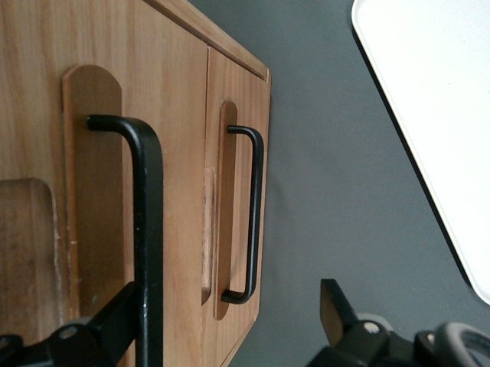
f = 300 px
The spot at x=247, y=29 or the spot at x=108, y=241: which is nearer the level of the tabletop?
the spot at x=247, y=29
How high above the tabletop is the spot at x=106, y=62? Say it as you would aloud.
two hundred seventy-six millimetres
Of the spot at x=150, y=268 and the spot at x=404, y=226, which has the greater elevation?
the spot at x=150, y=268
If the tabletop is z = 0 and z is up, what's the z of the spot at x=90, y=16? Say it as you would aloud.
two hundred eighty-three millimetres
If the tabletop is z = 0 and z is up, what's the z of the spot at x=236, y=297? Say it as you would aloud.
one hundred forty millimetres
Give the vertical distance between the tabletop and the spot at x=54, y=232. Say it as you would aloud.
three hundred six millimetres
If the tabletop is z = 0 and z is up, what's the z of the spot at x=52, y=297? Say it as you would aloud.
three hundred nine millimetres
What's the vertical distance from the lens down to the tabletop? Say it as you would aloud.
three hundred eighty-six millimetres
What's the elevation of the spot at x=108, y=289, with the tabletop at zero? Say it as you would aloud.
two hundred eighty-four millimetres
